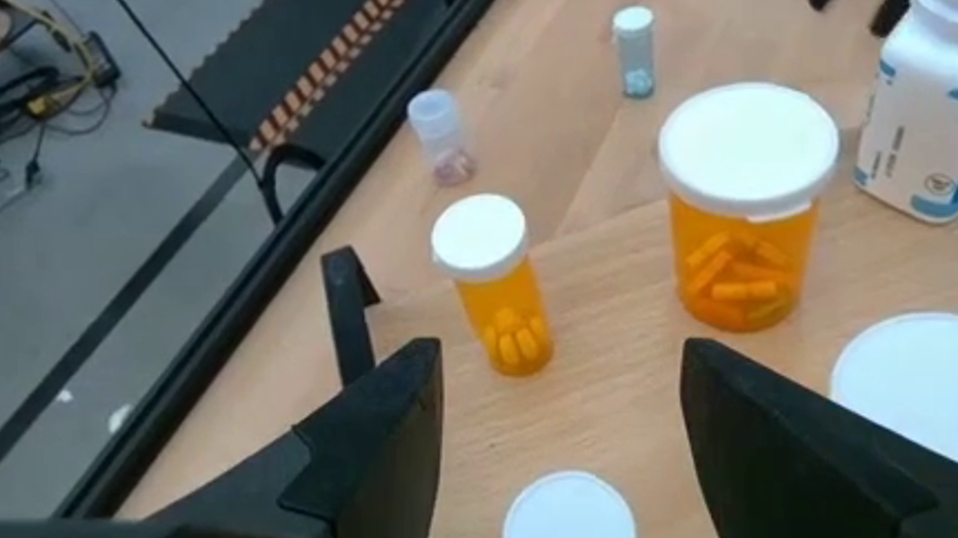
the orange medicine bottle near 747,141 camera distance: 7 inches
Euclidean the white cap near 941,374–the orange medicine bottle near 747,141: 3 inches
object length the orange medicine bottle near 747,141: 3 inches
